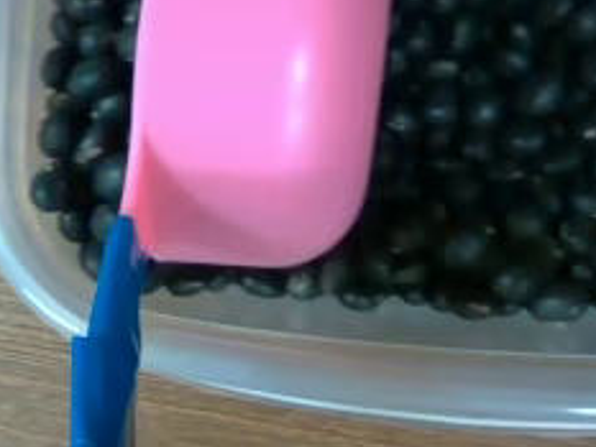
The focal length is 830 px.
From the lens, the spot at pixel (195,95) is about thirteen centimetres away.
The camera is separated from the spot at pixel (387,218) by eighteen centimetres.
The additional distance from the camera to the spot at pixel (34,348), beyond the spot at pixel (305,103), is nine centimetres.
